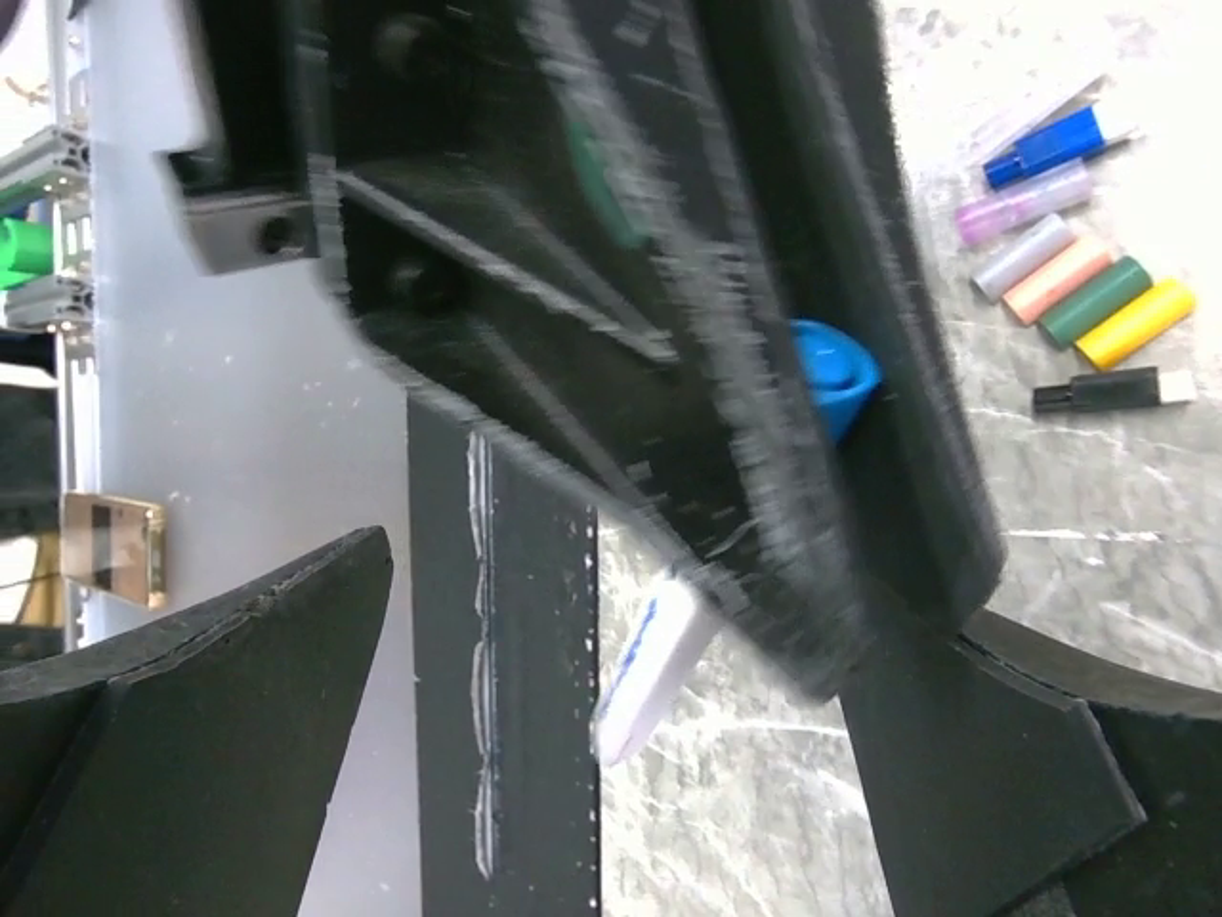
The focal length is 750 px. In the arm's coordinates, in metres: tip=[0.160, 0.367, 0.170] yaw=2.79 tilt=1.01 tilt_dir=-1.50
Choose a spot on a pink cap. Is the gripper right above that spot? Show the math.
Pink cap: pixel (1066, 186)
Going straight down, the gripper lands at: (844, 505)
Gap right in the image ~ 0.072 m
Gap up in the image ~ 0.104 m
Image right, in the arm's axes = (cos(yaw), sin(yaw)) = (cos(2.79), sin(2.79)) = (-0.939, 0.344)
Image up, in the arm's axes = (-sin(yaw), cos(yaw)) = (-0.344, -0.939)
Move = gap right * image right + gap up * image up = 0.072 * (-0.939, 0.344) + 0.104 * (-0.344, -0.939) = (-0.103, -0.073) m
New position = tip + move = (0.160, 0.367) + (-0.103, -0.073) = (0.057, 0.294) m
Length of the move = sqrt((-0.103)**2 + (-0.073)**2) = 0.126 m
Lined up (within 0.02 m)? 0.126 >= 0.02, so no
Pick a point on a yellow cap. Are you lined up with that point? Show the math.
Yellow cap: pixel (1169, 300)
Going straight down, the gripper lands at: (844, 505)
Gap right in the image ~ 0.099 m
Gap up in the image ~ 0.065 m
Image right, in the arm's axes = (cos(yaw), sin(yaw)) = (cos(2.79), sin(2.79)) = (-0.939, 0.344)
Image up, in the arm's axes = (-sin(yaw), cos(yaw)) = (-0.344, -0.939)
Move = gap right * image right + gap up * image up = 0.099 * (-0.939, 0.344) + 0.065 * (-0.344, -0.939) = (-0.115, -0.027) m
New position = tip + move = (0.160, 0.367) + (-0.115, -0.027) = (0.045, 0.340) m
Length of the move = sqrt((-0.115)**2 + (-0.027)**2) = 0.118 m
Lined up (within 0.02 m)? 0.118 >= 0.02, so no
